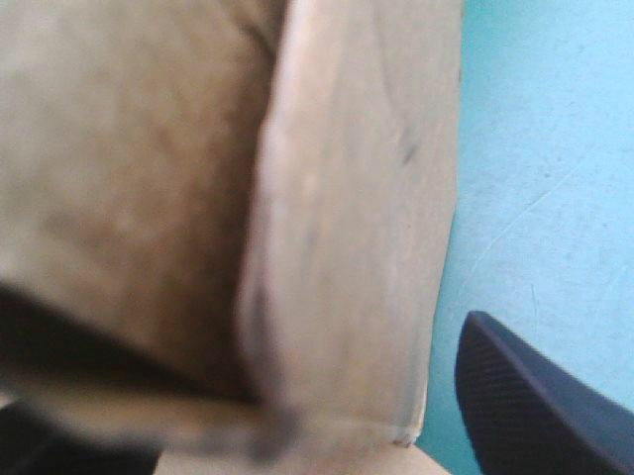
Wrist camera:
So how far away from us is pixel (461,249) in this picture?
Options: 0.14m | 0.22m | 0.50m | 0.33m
0.22m
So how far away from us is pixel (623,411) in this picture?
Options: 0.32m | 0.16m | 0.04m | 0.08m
0.08m
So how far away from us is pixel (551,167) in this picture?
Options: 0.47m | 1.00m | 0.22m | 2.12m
0.22m
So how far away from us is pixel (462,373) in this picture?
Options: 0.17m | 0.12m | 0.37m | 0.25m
0.12m
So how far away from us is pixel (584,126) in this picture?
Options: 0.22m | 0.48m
0.22m
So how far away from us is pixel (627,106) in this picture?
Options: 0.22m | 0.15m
0.22m
